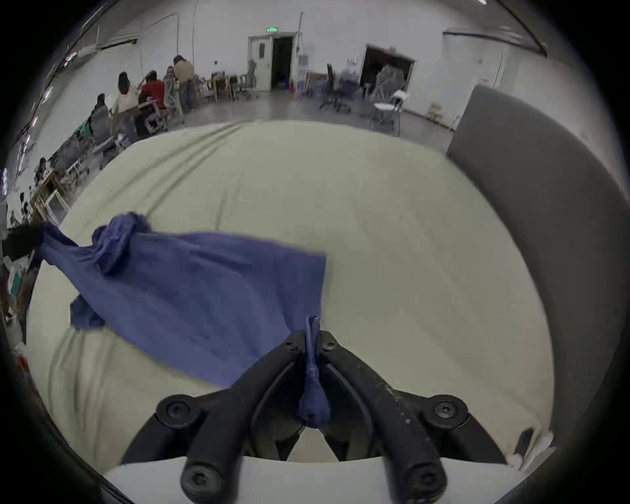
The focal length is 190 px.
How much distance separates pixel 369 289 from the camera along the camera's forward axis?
0.916 ft

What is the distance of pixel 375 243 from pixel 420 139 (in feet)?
12.029

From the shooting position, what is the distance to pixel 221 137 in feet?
1.875

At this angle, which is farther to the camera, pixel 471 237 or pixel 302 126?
pixel 302 126

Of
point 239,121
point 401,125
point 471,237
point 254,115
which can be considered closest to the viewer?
point 471,237

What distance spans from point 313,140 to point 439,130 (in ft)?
20.951

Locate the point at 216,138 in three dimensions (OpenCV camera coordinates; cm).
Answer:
(-37.7, -43.4, 56.3)

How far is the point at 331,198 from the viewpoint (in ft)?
1.311

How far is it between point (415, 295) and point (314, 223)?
22.2cm

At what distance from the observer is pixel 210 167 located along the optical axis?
439 mm

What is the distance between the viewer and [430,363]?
0.698 feet

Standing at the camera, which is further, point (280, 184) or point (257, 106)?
point (257, 106)

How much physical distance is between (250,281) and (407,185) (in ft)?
1.622

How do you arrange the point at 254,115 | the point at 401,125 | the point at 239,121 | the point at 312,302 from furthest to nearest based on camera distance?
the point at 401,125 → the point at 254,115 → the point at 239,121 → the point at 312,302

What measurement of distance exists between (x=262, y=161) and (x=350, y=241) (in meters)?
0.346

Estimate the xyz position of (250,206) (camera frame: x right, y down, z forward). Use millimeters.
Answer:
(-132, -93, 358)

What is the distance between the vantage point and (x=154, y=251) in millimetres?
251

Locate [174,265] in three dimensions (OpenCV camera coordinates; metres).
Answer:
(-0.223, 0.022, 0.241)

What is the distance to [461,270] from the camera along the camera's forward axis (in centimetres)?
32.2

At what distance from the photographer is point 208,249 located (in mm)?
252

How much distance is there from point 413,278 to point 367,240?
0.110 m

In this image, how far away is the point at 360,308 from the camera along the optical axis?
0.259 meters

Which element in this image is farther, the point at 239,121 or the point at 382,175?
the point at 239,121
